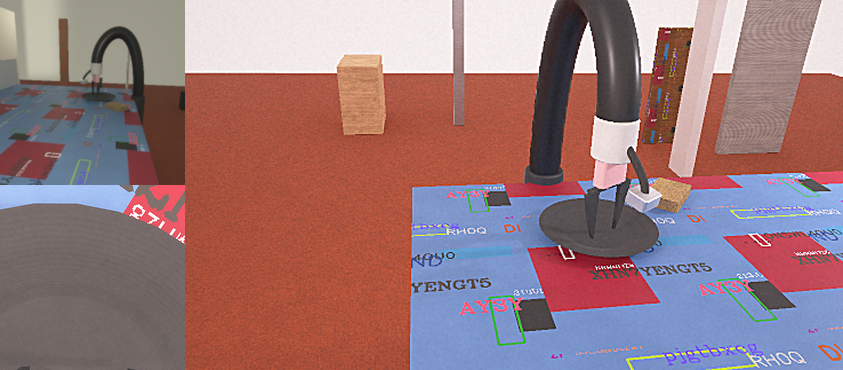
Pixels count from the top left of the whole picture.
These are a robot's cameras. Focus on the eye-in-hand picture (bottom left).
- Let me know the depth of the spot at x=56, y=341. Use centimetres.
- Its depth is about 10.6 centimetres.
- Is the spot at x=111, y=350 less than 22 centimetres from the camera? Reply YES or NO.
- YES
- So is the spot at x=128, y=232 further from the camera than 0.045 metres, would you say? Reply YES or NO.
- YES
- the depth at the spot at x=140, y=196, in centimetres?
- 9.4 centimetres or so.
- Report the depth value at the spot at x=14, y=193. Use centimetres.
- It's 9.4 centimetres away.
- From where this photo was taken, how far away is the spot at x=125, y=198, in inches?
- I'd say 3.7 inches.
